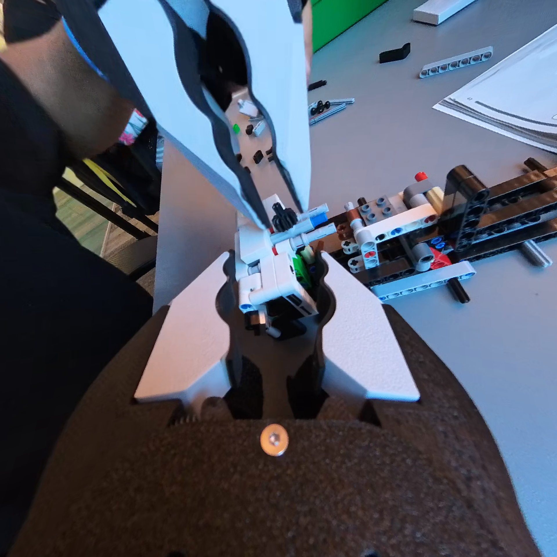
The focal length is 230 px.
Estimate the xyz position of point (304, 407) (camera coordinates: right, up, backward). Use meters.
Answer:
(0.015, -0.077, -0.140)

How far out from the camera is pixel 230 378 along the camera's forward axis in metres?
0.073

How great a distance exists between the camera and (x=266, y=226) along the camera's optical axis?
11.8cm

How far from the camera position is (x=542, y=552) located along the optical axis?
8.4 cm

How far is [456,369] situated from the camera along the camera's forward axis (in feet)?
0.388

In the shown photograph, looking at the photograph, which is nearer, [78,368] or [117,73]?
[117,73]

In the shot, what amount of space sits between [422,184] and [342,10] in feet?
1.362

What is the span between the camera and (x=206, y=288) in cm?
10.1

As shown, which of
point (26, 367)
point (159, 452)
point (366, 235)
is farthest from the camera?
point (26, 367)

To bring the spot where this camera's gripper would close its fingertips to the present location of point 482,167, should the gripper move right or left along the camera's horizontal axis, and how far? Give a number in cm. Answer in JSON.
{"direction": "right", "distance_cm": 14.3}

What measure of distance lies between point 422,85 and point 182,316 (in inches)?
12.08

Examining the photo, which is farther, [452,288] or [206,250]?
[206,250]

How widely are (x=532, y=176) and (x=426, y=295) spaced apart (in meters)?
0.080

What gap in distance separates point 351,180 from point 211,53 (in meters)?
0.141

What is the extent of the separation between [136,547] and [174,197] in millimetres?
377

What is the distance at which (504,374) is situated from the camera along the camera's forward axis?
11.0 centimetres

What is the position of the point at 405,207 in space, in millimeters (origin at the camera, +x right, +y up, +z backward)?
(72, 40, -132)

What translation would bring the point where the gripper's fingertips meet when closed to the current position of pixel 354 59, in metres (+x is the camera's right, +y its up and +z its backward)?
(0.104, 0.280, -0.162)

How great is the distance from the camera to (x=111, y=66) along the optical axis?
0.309ft

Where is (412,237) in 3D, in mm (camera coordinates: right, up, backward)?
(69, 21, -121)

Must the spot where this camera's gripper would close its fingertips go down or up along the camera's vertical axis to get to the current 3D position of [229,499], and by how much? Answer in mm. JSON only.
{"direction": "down", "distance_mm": 55}

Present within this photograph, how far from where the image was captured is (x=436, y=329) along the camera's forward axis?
0.428 ft

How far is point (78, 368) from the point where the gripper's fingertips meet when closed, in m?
0.178

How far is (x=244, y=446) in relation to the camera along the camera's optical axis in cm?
4.8

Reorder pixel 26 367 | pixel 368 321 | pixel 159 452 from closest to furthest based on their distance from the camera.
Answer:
pixel 159 452 → pixel 368 321 → pixel 26 367

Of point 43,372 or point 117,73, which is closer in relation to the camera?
point 117,73

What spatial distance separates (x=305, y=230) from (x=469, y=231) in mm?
74
